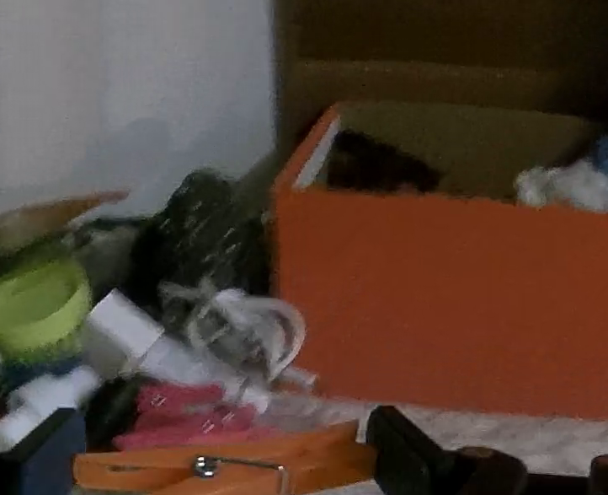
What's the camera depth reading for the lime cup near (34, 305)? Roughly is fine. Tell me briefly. About 28 cm.
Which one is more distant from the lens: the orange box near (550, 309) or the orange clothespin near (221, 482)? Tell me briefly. The orange box sits farther back.
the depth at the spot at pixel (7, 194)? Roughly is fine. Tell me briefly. Close to 50 cm.
